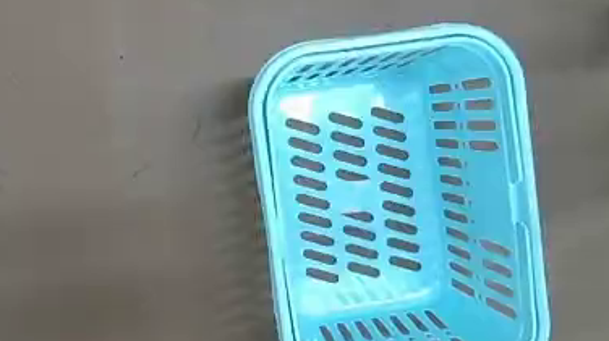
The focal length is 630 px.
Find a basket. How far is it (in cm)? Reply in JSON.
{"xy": [394, 139], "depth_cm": 59.5}
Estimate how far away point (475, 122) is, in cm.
50.8
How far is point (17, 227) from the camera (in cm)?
59.4
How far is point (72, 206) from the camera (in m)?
0.594
